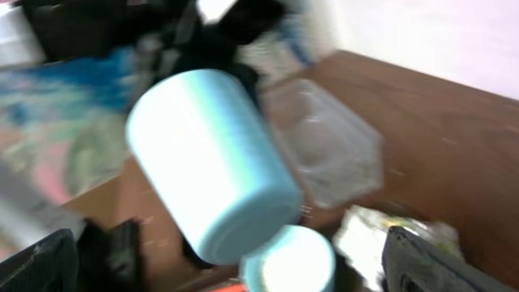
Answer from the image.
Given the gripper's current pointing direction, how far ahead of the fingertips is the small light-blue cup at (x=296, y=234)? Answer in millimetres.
293mm.
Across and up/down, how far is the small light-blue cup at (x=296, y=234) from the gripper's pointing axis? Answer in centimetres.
Right by 9.0cm and down by 25.0cm.
